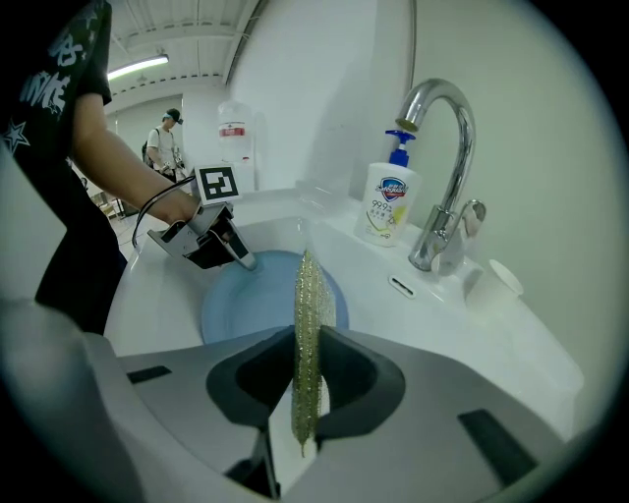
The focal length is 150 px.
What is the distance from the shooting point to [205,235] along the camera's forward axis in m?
0.22

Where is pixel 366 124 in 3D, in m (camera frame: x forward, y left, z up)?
(0.294, -0.139, 0.328)

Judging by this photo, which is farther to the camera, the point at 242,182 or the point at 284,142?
the point at 242,182

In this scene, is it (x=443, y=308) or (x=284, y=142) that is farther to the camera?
(x=284, y=142)

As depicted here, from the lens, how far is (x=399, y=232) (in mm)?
250

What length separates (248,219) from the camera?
34.7 cm

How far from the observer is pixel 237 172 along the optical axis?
38.51 inches

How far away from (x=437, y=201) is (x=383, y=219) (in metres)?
0.24

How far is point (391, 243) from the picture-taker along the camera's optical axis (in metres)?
0.26

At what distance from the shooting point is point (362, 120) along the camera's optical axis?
0.943ft

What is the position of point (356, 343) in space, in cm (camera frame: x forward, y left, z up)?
(7.3, -2.5, -5.1)

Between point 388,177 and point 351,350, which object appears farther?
point 388,177

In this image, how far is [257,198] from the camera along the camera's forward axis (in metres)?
0.46

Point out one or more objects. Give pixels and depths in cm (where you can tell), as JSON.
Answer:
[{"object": "plate", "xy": [247, 301]}, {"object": "scrubber", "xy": [308, 325], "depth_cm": 9.4}]

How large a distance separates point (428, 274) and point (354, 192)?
0.975ft

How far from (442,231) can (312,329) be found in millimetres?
231

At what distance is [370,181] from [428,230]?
0.417 ft

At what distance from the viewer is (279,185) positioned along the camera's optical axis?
2.485 ft
